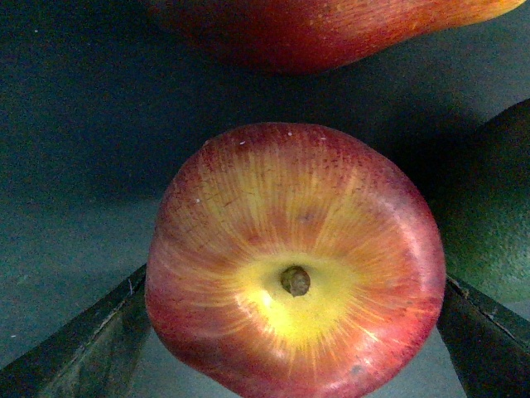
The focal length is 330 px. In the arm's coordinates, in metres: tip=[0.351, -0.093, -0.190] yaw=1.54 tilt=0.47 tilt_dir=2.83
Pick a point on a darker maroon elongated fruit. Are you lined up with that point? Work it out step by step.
Darker maroon elongated fruit: at (314, 28)
Where the gripper would land: (291, 277)
Gap right in the picture: about -0.003 m
Gap up in the picture: about 0.061 m
Picture right, in the arm's axes = (cos(yaw), sin(yaw)) = (cos(1.54), sin(1.54)) = (0.031, 1.000)
Picture up, in the arm's axes = (-sin(yaw), cos(yaw)) = (-1.000, 0.031)
Move = gap right * picture right + gap up * picture up = -0.003 * (0.031, 1.000) + 0.061 * (-1.000, 0.031) = (-0.061, -0.001) m
Goal = tip + move = (0.351, -0.093) + (-0.061, -0.001) = (0.290, -0.094) m
Distance to move = sqrt((-0.061)^2 + (-0.001)^2) = 0.061 m
Lined up (within 0.02 m)? 0.061 >= 0.02, so no
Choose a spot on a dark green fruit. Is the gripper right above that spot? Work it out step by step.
Dark green fruit: at (498, 215)
Where the gripper would land: (291, 277)
Gap right in the picture: about 0.046 m
Gap up in the picture: about 0.022 m
Picture right, in the arm's axes = (cos(yaw), sin(yaw)) = (cos(1.54), sin(1.54)) = (0.031, 1.000)
Picture up, in the arm's axes = (-sin(yaw), cos(yaw)) = (-1.000, 0.031)
Move = gap right * picture right + gap up * picture up = 0.046 * (0.031, 1.000) + 0.022 * (-1.000, 0.031) = (-0.021, 0.047) m
Goal = tip + move = (0.351, -0.093) + (-0.021, 0.047) = (0.330, -0.046) m
Distance to move = sqrt((-0.021)^2 + 0.047^2) = 0.051 m
Lined up (within 0.02 m)? 0.051 >= 0.02, so no
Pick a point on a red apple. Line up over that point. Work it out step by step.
Red apple: at (294, 264)
Where the gripper would land: (291, 277)
Gap right in the picture: about -0.006 m
Gap up in the picture: about 0.012 m
Picture right, in the arm's axes = (cos(yaw), sin(yaw)) = (cos(1.54), sin(1.54)) = (0.031, 1.000)
Picture up, in the arm's axes = (-sin(yaw), cos(yaw)) = (-1.000, 0.031)
Move = gap right * picture right + gap up * picture up = -0.006 * (0.031, 1.000) + 0.012 * (-1.000, 0.031) = (-0.012, -0.006) m
Goal = tip + move = (0.351, -0.093) + (-0.012, -0.006) = (0.339, -0.099) m
Distance to move = sqrt((-0.012)^2 + (-0.006)^2) = 0.013 m
Lined up before moving (within 0.02 m)? 0.013 < 0.02, so yes
